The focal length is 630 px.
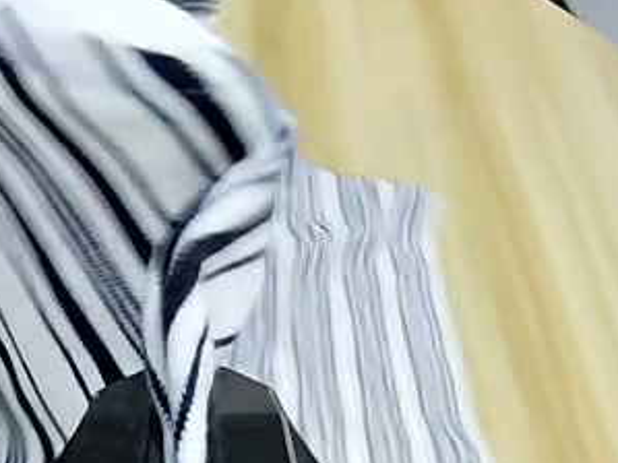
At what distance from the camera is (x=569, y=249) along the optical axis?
18.85 inches

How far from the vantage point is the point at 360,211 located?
1.202ft

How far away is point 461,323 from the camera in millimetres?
354

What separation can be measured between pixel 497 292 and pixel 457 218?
0.179ft

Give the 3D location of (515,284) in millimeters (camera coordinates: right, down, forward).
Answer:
(123, 34, 411)

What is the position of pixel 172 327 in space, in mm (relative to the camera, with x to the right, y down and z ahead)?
(-16, 11, 74)

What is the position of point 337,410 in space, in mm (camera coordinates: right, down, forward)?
(13, 76, 265)

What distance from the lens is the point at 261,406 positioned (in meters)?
0.07

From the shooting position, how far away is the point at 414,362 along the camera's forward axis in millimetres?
312

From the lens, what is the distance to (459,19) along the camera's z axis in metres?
0.63

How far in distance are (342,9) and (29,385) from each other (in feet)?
1.45

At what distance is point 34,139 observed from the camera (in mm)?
121

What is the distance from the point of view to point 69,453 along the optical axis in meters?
0.06

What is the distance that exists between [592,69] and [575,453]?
50.9 cm

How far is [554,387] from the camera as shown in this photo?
368 millimetres

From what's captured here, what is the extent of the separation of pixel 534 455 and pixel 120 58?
0.953ft
